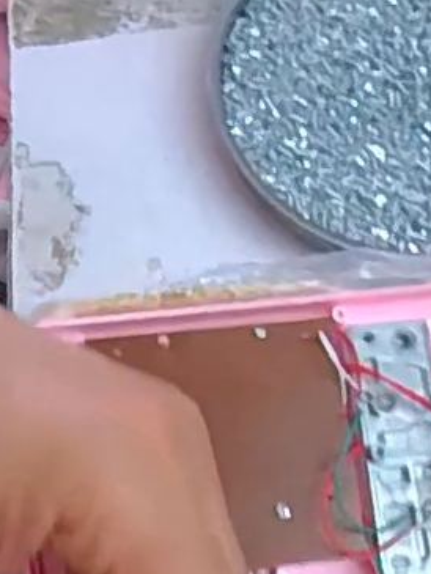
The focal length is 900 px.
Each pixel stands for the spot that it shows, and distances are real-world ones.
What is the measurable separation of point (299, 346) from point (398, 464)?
0.139 ft

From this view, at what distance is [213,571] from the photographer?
0.159 meters

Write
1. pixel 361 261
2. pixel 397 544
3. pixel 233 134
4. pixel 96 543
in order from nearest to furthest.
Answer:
pixel 96 543 < pixel 397 544 < pixel 361 261 < pixel 233 134

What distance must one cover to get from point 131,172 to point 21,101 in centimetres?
5.1

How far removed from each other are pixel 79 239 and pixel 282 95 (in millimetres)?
87

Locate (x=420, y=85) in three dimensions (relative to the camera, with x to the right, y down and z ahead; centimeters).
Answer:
(7.2, -7.1, 31.5)

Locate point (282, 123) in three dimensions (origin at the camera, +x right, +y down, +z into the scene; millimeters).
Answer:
(23, -56, 307)

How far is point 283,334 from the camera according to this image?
0.262 m

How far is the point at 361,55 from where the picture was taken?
31.3 centimetres

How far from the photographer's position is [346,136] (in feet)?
1.016

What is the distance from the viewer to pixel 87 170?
1.054 ft

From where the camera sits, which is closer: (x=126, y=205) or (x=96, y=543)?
(x=96, y=543)

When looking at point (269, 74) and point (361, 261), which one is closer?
point (361, 261)

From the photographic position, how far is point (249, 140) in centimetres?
30.7

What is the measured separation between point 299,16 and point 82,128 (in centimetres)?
8.8

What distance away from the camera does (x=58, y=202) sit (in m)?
0.318

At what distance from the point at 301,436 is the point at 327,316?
0.035m

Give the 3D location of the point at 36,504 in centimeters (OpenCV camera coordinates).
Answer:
(-3.1, 3.8, 15.7)

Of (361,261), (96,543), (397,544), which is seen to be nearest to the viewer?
(96,543)

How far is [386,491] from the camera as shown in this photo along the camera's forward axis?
24.8 cm

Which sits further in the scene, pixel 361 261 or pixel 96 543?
pixel 361 261

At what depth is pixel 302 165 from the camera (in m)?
0.305

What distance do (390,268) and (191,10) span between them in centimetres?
13.8
